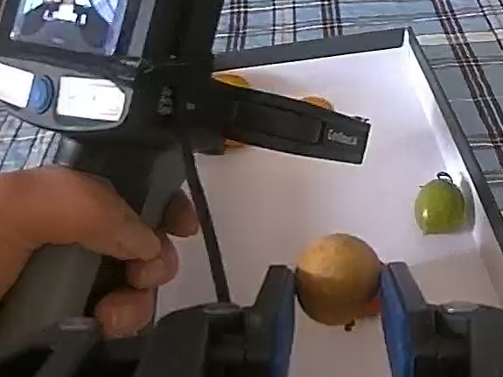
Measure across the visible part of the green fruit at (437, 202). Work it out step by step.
Real size ≈ 3.0 cm
Edge pixels: (432, 179), (445, 233)
Apparent size = √((445 - 432)² + (233 - 179)²) = 56 px
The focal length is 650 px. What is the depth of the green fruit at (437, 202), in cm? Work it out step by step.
Depth = focal length × real size / apparent size = 650 × 3.0 / 56 = 34.8 cm
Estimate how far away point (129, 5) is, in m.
0.189
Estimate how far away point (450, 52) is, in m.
0.524
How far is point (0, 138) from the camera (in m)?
0.486
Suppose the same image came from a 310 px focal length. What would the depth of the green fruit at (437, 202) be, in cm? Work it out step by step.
Depth = focal length × real size / apparent size = 310 × 3.0 / 56 = 16.6 cm
